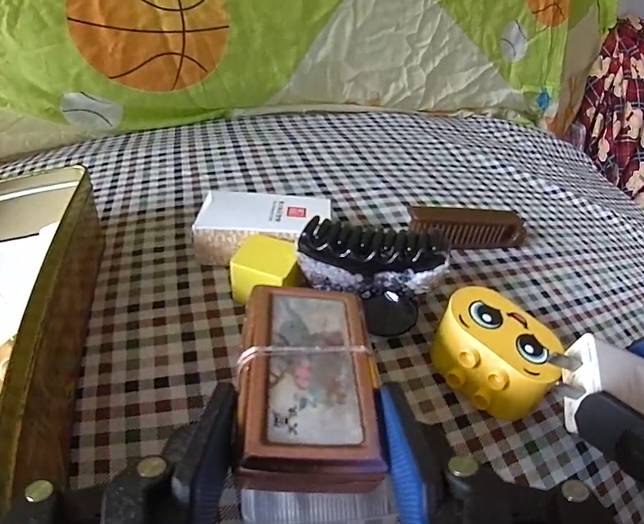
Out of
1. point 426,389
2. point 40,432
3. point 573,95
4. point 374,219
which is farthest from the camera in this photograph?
point 573,95

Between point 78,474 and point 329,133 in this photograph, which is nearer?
point 78,474

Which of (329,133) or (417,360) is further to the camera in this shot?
(329,133)

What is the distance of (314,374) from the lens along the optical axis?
0.367ft

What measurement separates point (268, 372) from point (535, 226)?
0.279 meters

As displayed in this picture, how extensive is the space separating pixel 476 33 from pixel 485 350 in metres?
0.463

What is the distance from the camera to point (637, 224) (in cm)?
34.7

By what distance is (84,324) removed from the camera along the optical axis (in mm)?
163

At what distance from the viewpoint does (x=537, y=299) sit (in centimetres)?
22.0

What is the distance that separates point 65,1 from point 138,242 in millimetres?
247

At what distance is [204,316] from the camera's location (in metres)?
0.183

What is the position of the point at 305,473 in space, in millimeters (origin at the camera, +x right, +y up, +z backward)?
(-4, -55, -91)

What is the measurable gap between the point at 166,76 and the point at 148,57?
2.8 centimetres

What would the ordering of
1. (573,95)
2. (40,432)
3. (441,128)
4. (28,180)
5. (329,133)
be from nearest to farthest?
(40,432) → (28,180) → (329,133) → (441,128) → (573,95)

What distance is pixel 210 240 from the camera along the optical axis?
204mm

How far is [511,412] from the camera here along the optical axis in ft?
0.477

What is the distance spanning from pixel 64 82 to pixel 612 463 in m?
0.491

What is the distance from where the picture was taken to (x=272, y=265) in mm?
180

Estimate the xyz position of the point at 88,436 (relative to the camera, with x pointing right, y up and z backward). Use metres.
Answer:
(-0.094, -0.068, -0.124)

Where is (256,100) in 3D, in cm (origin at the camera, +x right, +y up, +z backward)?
(-6.8, 17.4, -38.9)

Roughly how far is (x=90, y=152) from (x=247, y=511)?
35.4 cm

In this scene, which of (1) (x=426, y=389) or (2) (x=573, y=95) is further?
(2) (x=573, y=95)

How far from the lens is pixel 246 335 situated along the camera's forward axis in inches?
4.79
